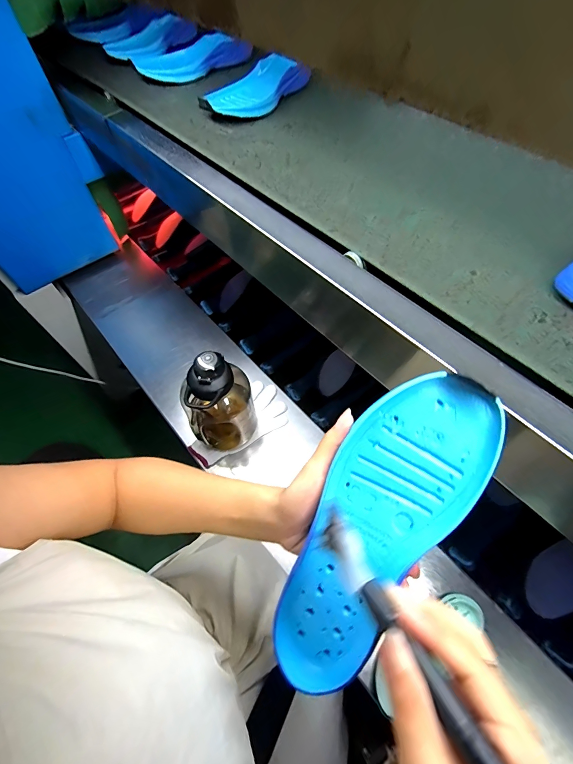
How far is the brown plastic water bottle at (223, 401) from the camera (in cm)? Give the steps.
Opposite edges: (218, 352), (218, 450)
Physical size ≈ 18.2 cm
Size in pixels = 450 − 352 = 98 px
Focal length ≈ 350 px
Distance = focal length × physical size ÷ size in pixels = 350 × 18.2 ÷ 98 = 65.0 cm
